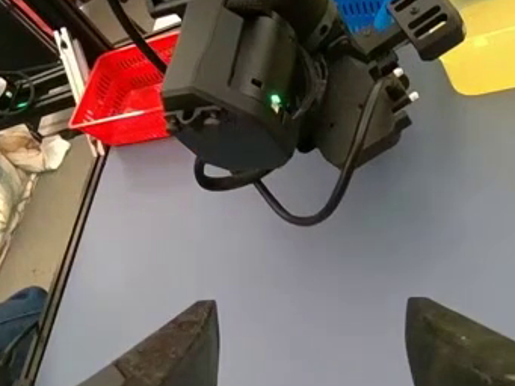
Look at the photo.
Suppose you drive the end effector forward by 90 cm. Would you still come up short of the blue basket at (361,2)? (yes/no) No.
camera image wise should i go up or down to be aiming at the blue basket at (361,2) Up.
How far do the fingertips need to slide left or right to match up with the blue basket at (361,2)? 7.8 cm to the right.
